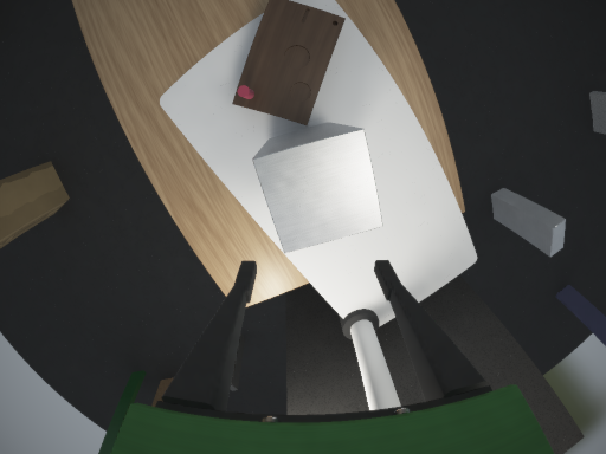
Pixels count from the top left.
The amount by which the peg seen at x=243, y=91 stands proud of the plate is 5.7 centimeters.
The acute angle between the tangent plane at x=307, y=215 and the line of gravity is 90°.
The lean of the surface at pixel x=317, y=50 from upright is 90°.
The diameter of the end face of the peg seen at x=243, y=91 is 1.6 centimeters.
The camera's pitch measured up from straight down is 23°.
